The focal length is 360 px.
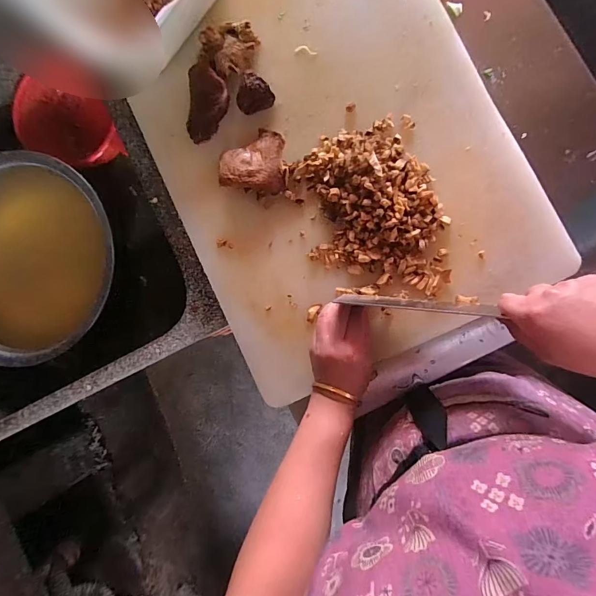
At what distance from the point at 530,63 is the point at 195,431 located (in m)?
1.39

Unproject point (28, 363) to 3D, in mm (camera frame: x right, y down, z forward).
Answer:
(-436, 103, 627)

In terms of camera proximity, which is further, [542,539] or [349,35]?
[349,35]

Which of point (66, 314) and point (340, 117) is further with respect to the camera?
point (66, 314)

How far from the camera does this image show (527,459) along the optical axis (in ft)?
0.73

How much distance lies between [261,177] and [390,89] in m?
0.19

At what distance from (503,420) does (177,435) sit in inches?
49.72

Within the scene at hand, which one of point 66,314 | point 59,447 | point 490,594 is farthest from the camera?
point 59,447

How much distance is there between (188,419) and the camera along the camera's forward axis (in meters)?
1.37

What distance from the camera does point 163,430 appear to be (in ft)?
4.35

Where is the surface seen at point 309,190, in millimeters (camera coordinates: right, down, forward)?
(15, -132, 433)

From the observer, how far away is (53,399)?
524 millimetres

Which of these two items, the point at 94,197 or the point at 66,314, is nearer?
the point at 94,197

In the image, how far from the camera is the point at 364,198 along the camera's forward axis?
0.40 meters

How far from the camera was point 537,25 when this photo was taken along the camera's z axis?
1.253 ft

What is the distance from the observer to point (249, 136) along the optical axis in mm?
446

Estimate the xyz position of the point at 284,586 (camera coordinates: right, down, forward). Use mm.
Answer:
(-9, 229, 305)

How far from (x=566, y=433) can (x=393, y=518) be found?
188mm

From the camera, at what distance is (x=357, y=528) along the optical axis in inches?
11.22

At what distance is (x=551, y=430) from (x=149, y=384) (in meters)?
1.25

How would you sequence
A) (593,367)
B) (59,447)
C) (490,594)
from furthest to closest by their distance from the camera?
(59,447)
(593,367)
(490,594)

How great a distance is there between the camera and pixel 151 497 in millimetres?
1206

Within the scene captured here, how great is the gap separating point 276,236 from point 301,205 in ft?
0.16
